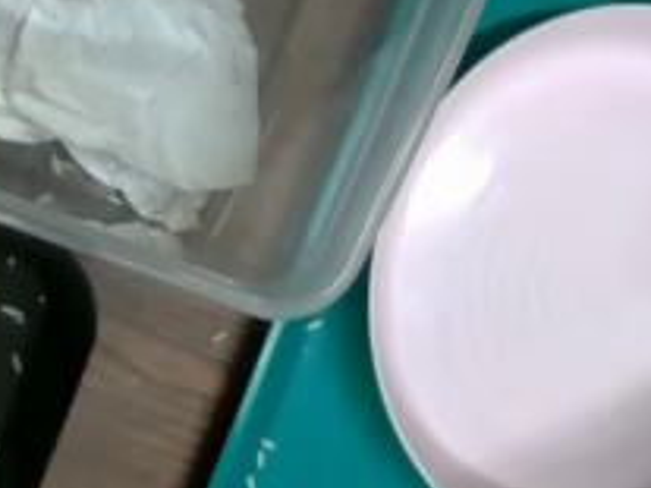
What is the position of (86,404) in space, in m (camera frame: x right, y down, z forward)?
(-0.076, 0.050, 0.315)

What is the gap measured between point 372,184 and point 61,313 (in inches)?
4.85

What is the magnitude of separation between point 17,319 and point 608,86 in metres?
0.211

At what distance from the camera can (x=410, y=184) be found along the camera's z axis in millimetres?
333

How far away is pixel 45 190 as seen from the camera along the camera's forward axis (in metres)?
0.294

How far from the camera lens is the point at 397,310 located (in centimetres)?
34.0

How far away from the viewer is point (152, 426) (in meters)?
0.323

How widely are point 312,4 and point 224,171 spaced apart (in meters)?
0.066

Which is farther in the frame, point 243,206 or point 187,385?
point 187,385

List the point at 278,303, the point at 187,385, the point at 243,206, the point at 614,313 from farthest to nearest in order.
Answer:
the point at 614,313 → the point at 187,385 → the point at 243,206 → the point at 278,303

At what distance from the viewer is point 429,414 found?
348 millimetres

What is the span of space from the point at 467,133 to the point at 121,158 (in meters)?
0.120

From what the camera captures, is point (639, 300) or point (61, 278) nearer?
point (61, 278)

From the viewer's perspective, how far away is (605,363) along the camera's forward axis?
14.59 inches

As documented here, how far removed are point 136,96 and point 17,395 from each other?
0.101m

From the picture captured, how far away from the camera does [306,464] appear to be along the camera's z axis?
13.34 inches

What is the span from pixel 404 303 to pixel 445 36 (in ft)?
0.419

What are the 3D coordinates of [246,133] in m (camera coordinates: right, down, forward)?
(-0.023, -0.031, 0.293)

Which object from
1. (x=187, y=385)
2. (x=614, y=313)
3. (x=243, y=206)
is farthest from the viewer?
(x=614, y=313)

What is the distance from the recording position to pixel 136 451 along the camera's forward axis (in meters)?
0.322

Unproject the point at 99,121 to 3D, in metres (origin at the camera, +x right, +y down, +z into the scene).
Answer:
(-0.061, -0.033, 0.269)

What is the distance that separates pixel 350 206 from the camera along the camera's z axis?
0.234 meters
